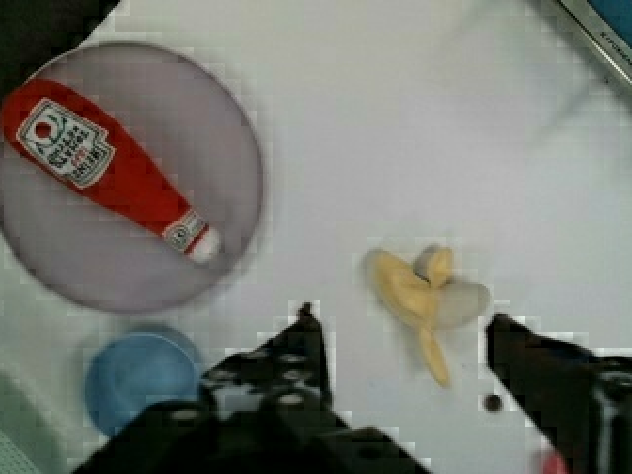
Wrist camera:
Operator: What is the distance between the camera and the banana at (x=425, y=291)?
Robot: 23.1 inches.
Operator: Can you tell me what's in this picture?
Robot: A dark robot gripper hovers over a white surface with a red ketchup bottle on a round greyish plate, a blue round container, and a yellow object that looks like a peeled banana.
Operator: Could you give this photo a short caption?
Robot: A robot gripper reaches over a white table holding a plate and a few other items.
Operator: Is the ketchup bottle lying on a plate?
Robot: Yes, it is lying on a round greyish plate.
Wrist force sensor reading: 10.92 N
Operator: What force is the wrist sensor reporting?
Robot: 10.92 N
